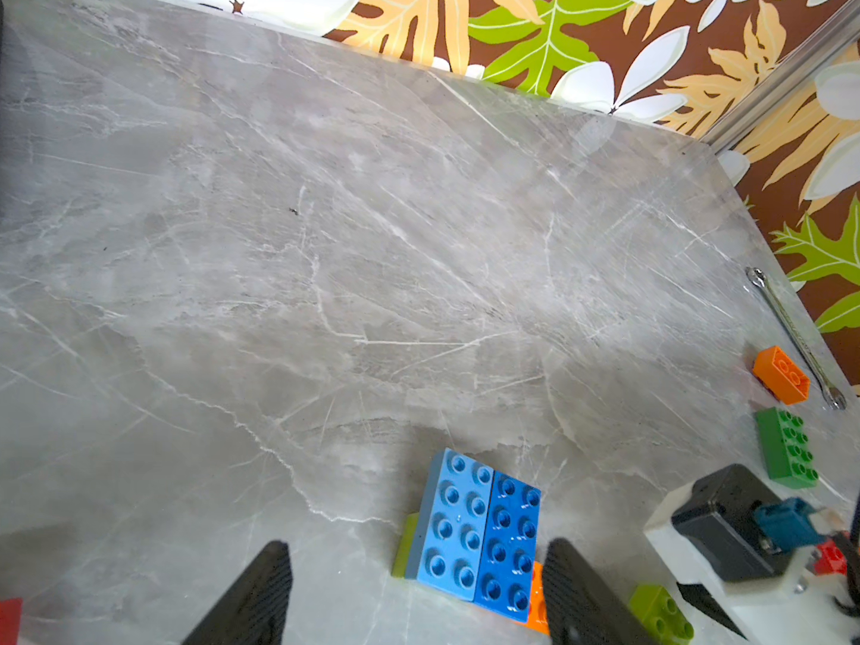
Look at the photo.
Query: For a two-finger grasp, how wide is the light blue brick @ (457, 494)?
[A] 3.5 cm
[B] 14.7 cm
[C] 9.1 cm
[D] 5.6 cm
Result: [A] 3.5 cm
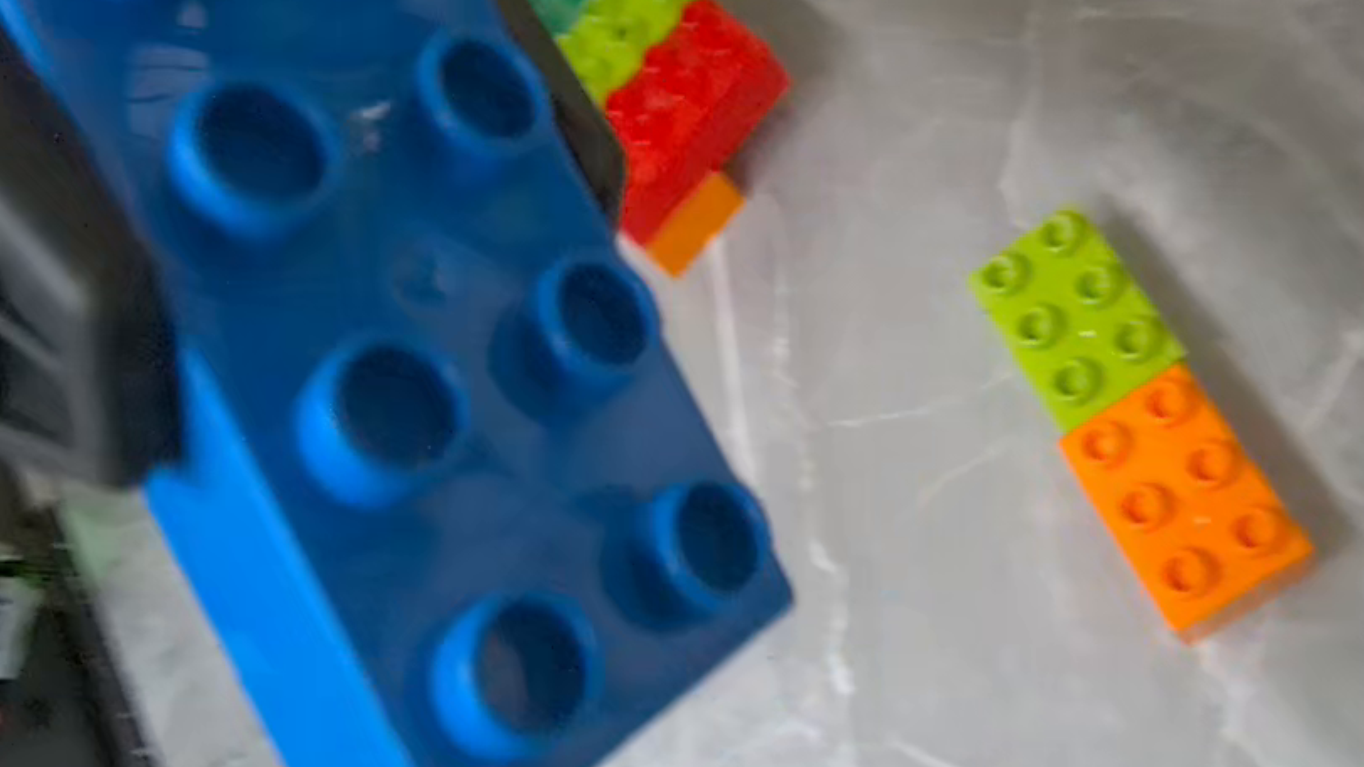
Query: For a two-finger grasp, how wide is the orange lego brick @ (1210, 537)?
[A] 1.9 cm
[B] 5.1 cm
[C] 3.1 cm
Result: [C] 3.1 cm
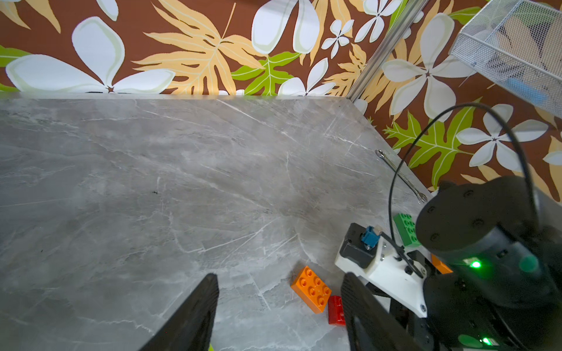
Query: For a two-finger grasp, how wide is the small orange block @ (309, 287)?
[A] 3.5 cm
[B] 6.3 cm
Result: [A] 3.5 cm
